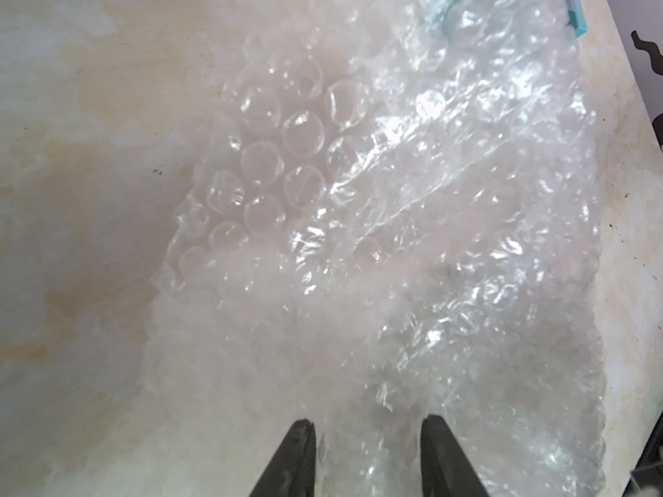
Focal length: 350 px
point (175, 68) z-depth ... 7 inches
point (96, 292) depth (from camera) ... 6 inches
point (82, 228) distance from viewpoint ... 6 inches
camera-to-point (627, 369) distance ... 12 inches
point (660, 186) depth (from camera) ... 16 inches
